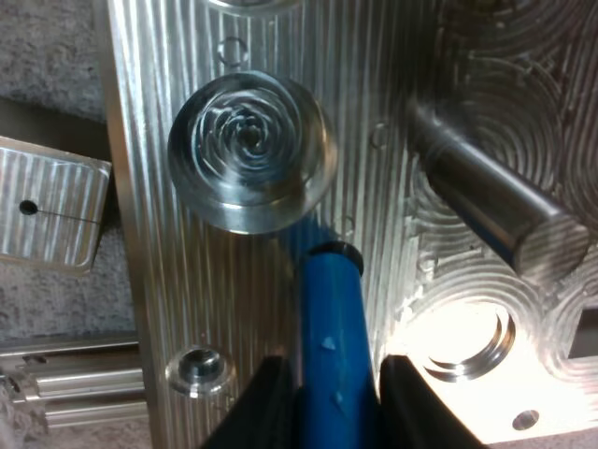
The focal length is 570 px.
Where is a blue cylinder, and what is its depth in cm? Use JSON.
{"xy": [339, 401], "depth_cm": 10.0}
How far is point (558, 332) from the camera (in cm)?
18.5
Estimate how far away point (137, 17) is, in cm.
12.0
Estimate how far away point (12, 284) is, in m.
0.205
